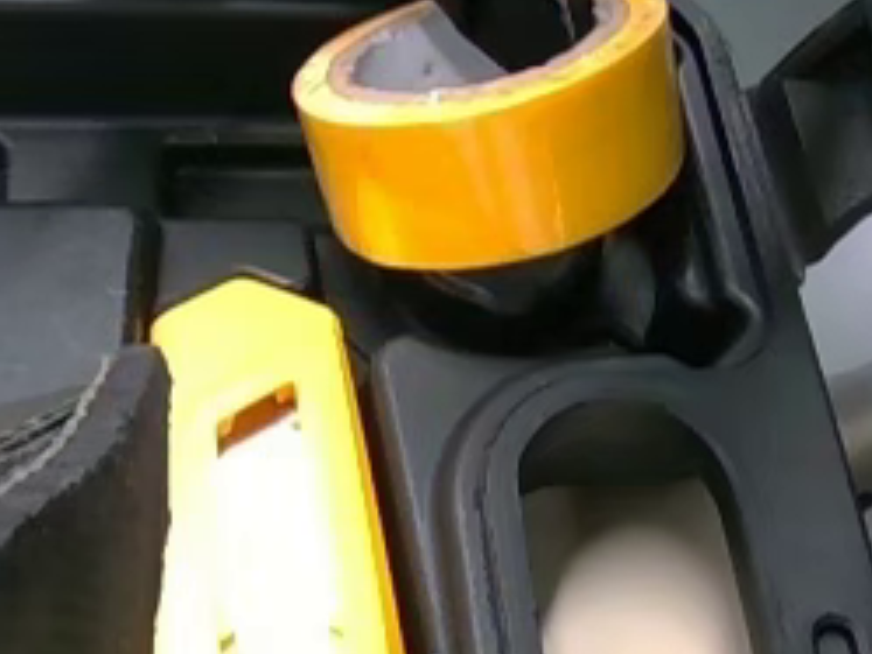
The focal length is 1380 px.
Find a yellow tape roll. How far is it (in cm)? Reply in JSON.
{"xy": [488, 127], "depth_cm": 16.5}
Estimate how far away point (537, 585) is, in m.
0.174
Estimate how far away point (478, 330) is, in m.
0.189
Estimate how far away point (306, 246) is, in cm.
20.0
